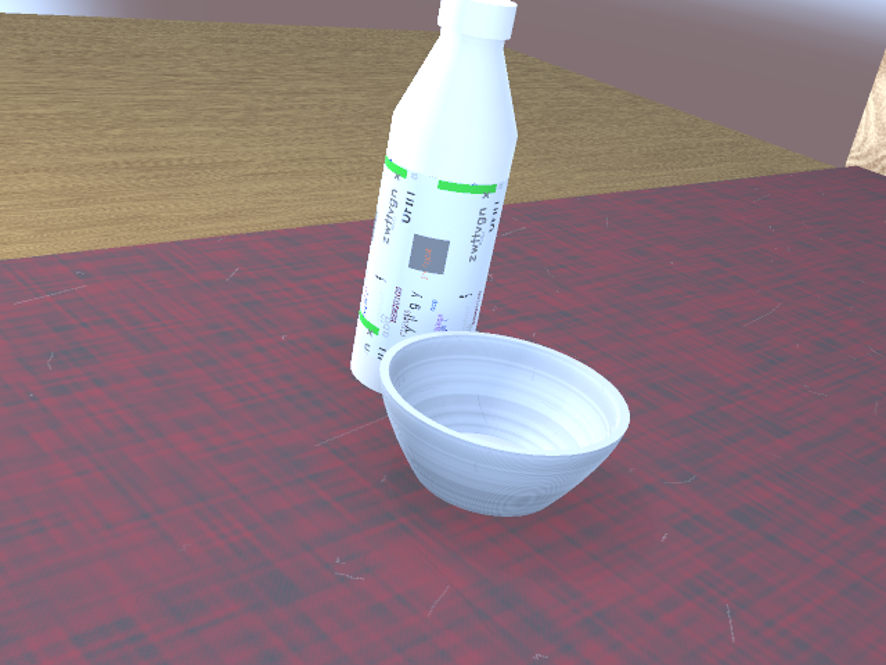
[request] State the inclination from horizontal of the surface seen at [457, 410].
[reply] 58 deg
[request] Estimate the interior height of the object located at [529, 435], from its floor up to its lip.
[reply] 3.7cm
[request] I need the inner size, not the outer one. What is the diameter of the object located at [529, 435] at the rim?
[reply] 9.0cm
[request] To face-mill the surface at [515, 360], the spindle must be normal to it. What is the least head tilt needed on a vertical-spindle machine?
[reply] 70 deg
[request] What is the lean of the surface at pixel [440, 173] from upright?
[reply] 1 deg
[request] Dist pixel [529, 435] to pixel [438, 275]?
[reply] 7.7cm
